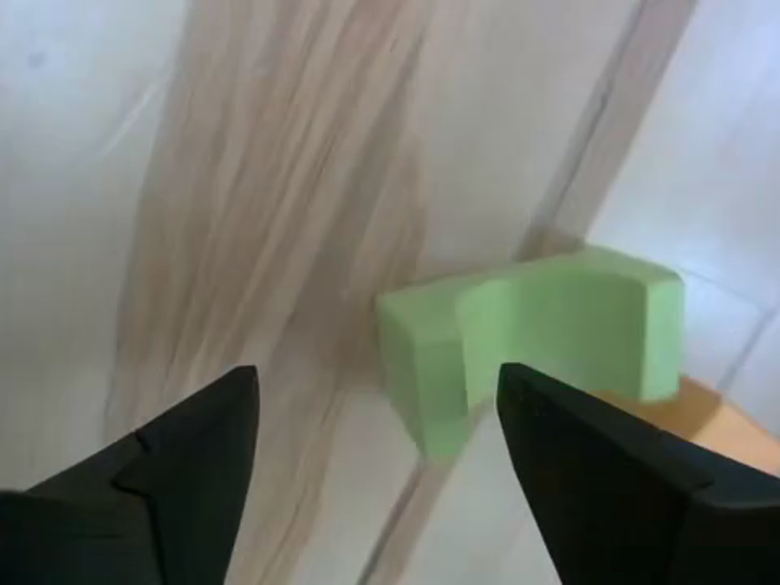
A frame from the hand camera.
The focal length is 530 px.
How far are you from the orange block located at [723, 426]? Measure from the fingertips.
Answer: 0.084 m.
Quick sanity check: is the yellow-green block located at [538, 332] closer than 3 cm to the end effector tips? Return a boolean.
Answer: False
